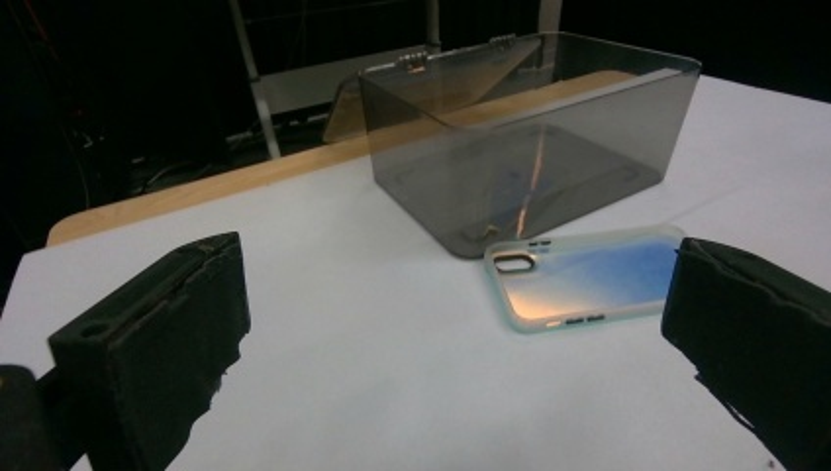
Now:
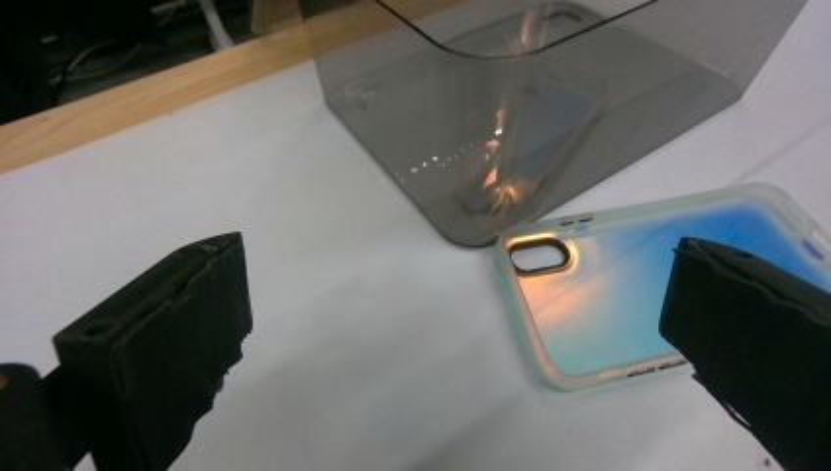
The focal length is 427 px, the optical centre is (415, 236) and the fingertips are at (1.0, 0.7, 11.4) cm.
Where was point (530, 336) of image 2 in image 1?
[504, 305]
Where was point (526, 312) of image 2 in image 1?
[503, 292]
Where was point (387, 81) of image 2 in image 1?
[419, 166]
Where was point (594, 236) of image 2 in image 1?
[553, 254]
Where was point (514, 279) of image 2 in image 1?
[496, 275]
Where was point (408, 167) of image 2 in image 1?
[429, 215]
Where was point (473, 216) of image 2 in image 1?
[471, 243]
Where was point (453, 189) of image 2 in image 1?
[459, 227]
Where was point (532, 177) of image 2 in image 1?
[511, 221]
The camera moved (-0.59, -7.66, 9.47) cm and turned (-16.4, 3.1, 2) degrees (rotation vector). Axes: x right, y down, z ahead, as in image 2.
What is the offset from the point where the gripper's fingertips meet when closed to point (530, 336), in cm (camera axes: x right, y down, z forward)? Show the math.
In image 1: (504, 305)
Lens distortion: small
With the camera's turn undone = (504, 305) rotated by (16.4, -3.1, -2) degrees = (480, 179)
Shift in y = 179 - 336 = -157 px
Pixels from centre = 179 - 236 = -57 px
Depth = (focal length * move down - pixels from centre * move ahead) / shift = (427 * (-7.66) - (-57) * 9.47) / (-157) = (-3270.82 - (-539.79)) / (-157) = -2731.03 / (-157) = 17.4 cm
Right of the camera = (x - centre x) * depth / focal length = (530 - 415) * 17.4 / 427 = 4.7 cm
Down from the camera = (y - centre y) * depth / focal length = (336 - 236) * 17.4 / 427 = 4.1 cm
Offset = (right, down, depth) - fingertips = (4.7, 4.1, 17.4) - (1.0, 0.7, 11.4) = (3.7, 3.4, 6.0) cm
Is that point where the fingertips would close? no
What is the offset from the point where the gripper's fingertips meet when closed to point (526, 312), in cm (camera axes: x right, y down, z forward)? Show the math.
In image 1: (503, 292)
Lens distortion: small
With the camera's turn undone = (503, 292) rotated by (16.4, -3.1, -2) degrees = (479, 166)
Shift in y = 166 - 312 = -146 px
Pixels from centre = 166 - 236 = -70 px
Depth = (focal length * move down - pixels from centre * move ahead) / shift = (427 * (-7.66) - (-70) * 9.47) / (-146) = (-3270.82 - (-662.9)) / (-146) = -2607.92 / (-146) = 17.9 cm
Right of the camera = (x - centre x) * depth / focal length = (526 - 415) * 17.9 / 427 = 4.7 cm
Down from the camera = (y - centre y) * depth / focal length = (312 - 236) * 17.9 / 427 = 3.2 cm
Offset = (right, down, depth) - fingertips = (4.7, 3.2, 17.9) - (1.0, 0.7, 11.4) = (3.7, 2.5, 6.5) cm
Is that point where the fingertips would close? no
